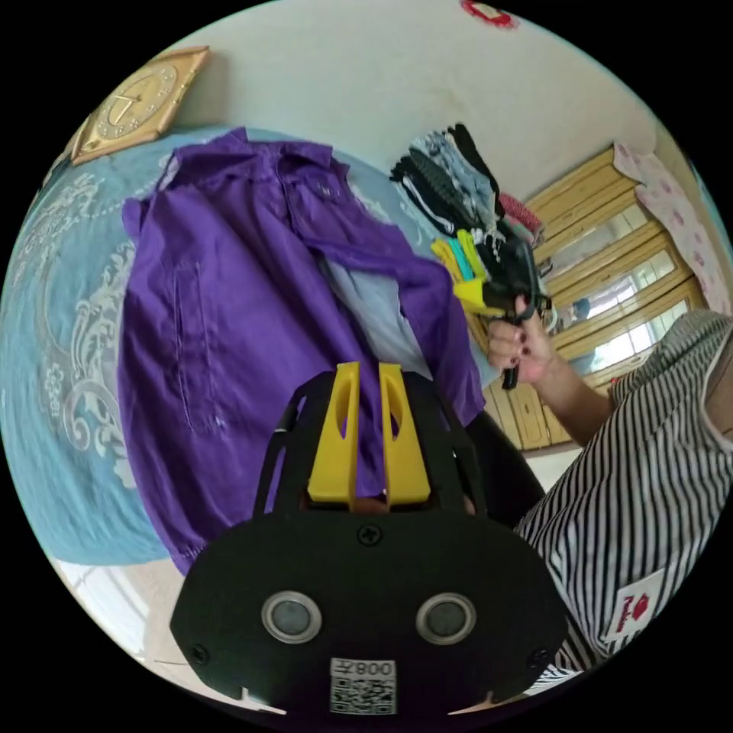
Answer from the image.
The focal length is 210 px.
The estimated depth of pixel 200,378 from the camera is 17.5 cm.
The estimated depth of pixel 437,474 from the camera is 6.7 cm.
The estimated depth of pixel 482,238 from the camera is 53.7 cm.
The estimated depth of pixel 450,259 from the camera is 61.4 cm.
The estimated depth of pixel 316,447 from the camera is 7.7 cm.
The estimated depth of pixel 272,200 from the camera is 29.2 cm.
